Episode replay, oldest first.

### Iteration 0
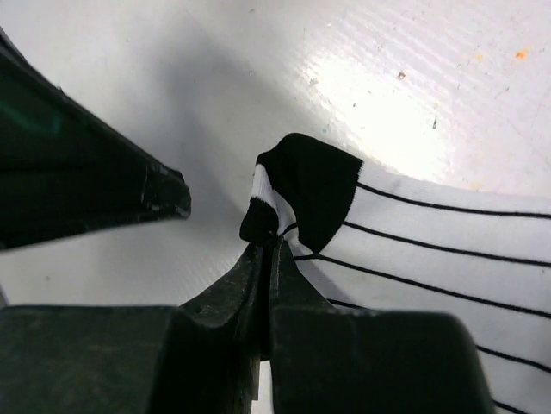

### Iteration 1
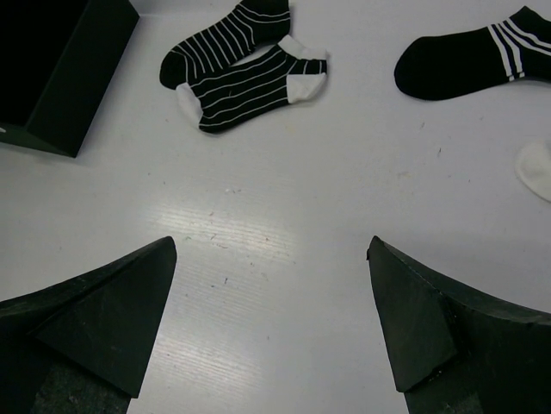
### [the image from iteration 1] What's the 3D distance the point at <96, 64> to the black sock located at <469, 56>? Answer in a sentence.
Going straight from the point at <96, 64> to the black sock located at <469, 56> covers 472 mm.

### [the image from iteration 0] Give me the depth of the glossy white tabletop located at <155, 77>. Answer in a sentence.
From the lens, the glossy white tabletop located at <155, 77> is about 203 mm away.

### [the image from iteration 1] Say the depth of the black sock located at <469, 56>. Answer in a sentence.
The z-distance from the camera to the black sock located at <469, 56> is 386 mm.

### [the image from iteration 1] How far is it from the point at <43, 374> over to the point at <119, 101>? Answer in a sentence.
The direct distance between the point at <43, 374> and the point at <119, 101> works out to 472 mm.

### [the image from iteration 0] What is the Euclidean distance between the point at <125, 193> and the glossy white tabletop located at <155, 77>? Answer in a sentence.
From the point at <125, 193> to the glossy white tabletop located at <155, 77> it is 114 mm.

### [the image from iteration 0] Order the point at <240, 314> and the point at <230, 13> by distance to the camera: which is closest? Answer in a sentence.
Looking at the point at <240, 314> and the point at <230, 13>, the camera sits closer to the point at <240, 314>.

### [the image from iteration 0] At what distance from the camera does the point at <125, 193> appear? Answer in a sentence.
The depth of the point at <125, 193> is 117 mm.

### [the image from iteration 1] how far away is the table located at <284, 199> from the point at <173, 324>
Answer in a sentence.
The distance from the point at <173, 324> to the table located at <284, 199> is 182 mm.

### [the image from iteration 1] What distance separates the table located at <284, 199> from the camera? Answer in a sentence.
The distance between the lens and the table located at <284, 199> is 383 mm.

